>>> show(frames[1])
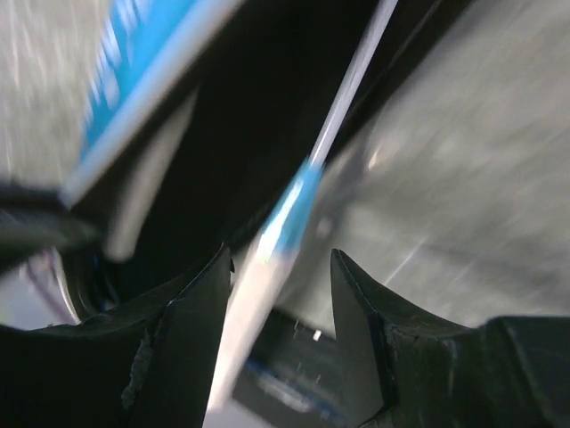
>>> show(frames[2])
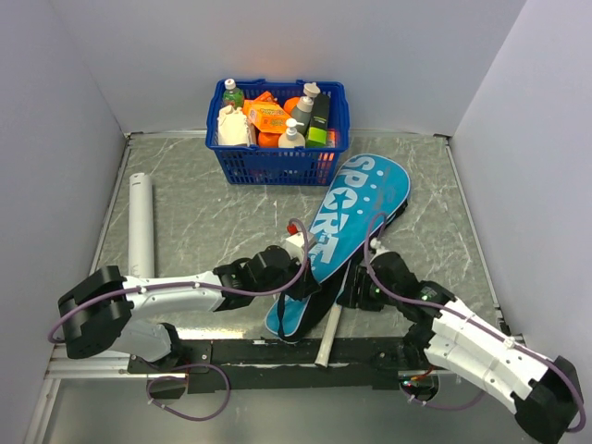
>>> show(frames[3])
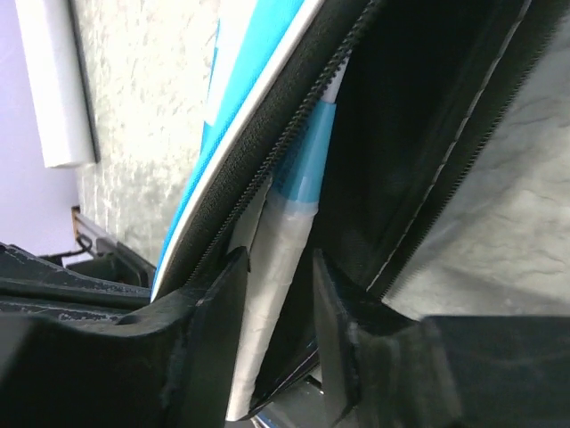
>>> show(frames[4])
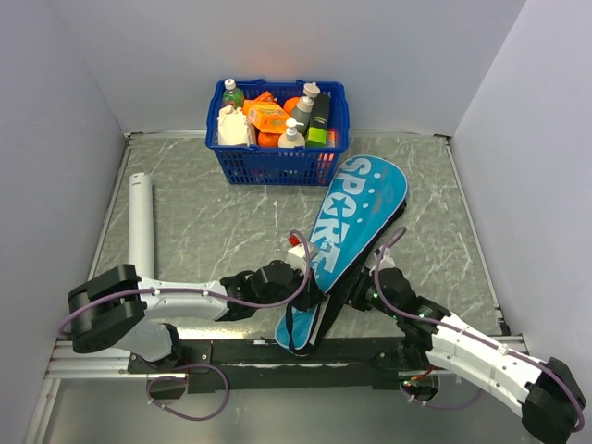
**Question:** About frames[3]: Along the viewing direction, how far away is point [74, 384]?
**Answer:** It's roughly 3.8 cm from the lens.

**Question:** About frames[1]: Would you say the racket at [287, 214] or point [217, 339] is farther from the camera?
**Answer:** The racket at [287, 214] is the farther one.

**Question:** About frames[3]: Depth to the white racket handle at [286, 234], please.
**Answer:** About 13.2 cm.

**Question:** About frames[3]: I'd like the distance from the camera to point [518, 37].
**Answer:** Point [518, 37] sits about 11.6 cm away.

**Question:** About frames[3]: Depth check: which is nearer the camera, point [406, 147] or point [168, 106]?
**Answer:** That's point [406, 147].

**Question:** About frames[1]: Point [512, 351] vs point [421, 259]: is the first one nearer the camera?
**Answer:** yes

